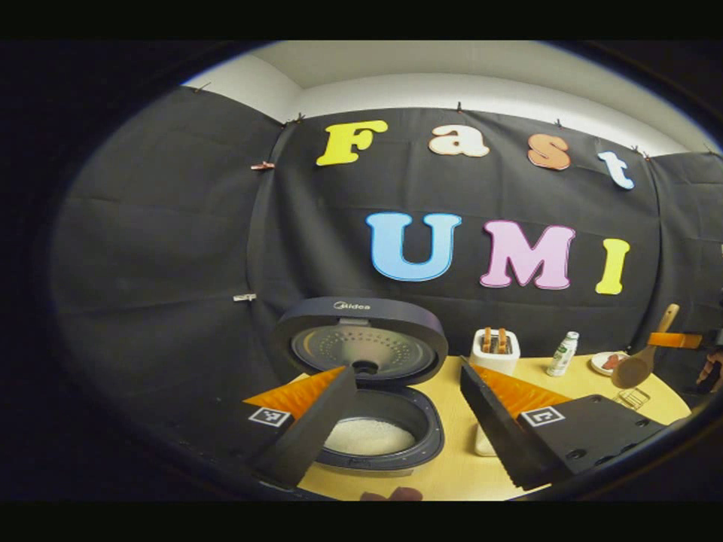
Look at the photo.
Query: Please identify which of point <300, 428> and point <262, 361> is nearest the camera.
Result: Point <300, 428>
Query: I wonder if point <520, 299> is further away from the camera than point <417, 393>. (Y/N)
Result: Y
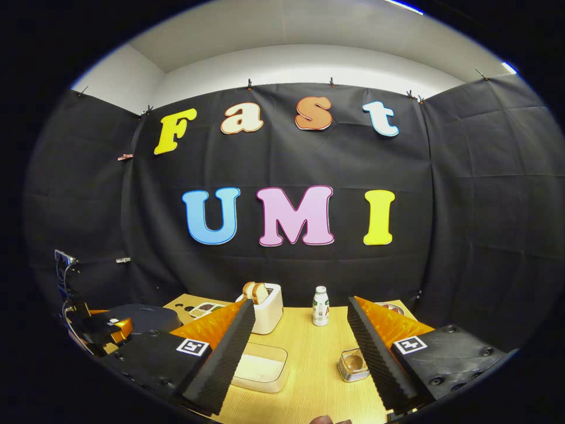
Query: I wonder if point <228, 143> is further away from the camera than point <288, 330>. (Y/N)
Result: Y
